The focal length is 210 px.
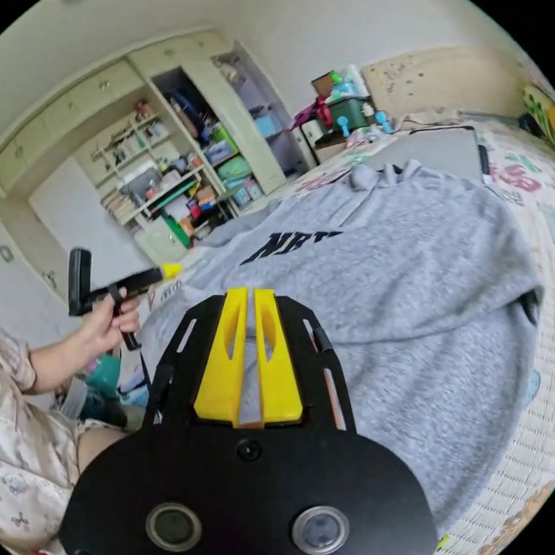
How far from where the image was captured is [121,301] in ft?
1.00

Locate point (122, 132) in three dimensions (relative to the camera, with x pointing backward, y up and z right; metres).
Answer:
(-2.223, 2.430, -2.375)

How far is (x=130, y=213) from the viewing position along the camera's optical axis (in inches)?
91.89

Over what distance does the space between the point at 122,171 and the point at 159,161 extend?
0.65m

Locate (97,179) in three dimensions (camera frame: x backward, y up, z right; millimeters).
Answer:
(-2356, 1733, -2903)

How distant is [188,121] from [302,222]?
3.24 meters

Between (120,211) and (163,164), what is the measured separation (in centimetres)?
109.6

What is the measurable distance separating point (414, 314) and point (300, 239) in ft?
1.05

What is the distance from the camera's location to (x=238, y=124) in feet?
9.10

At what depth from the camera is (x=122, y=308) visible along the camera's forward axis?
0.31 meters

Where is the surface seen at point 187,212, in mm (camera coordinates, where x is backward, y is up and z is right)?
(-3093, 1107, -1465)

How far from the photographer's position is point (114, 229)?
2.73 metres

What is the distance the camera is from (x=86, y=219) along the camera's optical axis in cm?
240.6

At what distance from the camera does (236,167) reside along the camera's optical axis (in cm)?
304.8

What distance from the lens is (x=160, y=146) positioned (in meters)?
2.72

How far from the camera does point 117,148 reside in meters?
2.29
